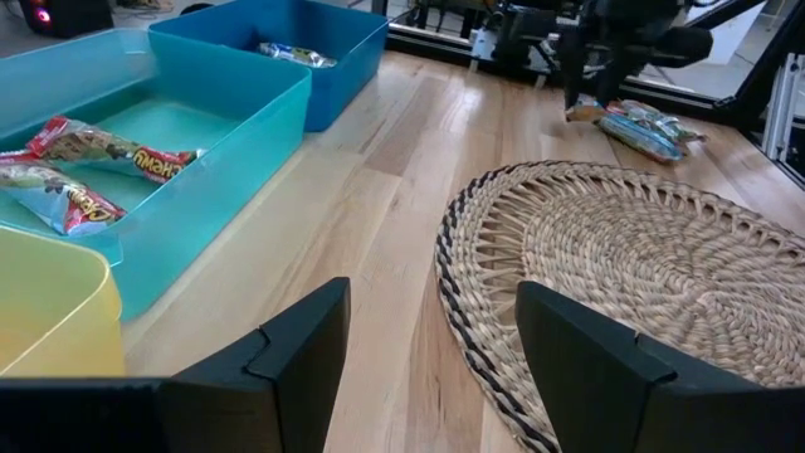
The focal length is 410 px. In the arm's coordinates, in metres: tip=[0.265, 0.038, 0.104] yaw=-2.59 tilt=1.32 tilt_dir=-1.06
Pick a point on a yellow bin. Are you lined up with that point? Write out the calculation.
Yellow bin: pixel (59, 297)
Spot straight below the gripper: below the picture
Offset right in the picture ≈ -0.151 m
Offset up in the picture ≈ 0.047 m
Picture right, in the arm's axes = (cos(yaw), sin(yaw)) = (cos(-2.59), sin(-2.59)) = (-0.852, -0.524)
Picture up, in the arm's axes = (-sin(yaw), cos(yaw)) = (0.524, -0.852)
Move = offset right · picture right + offset up · picture up = -0.151 · (-0.852, -0.524) + 0.047 · (0.524, -0.852) = (0.153, 0.039) m
Goal = tip + move = (0.265, 0.038) + (0.153, 0.039) = (0.418, 0.077) m
Distance to move = √(0.153² + 0.039²) = 0.158 m
Lined up (within 0.02 m)? 0.158 ≥ 0.02, so no
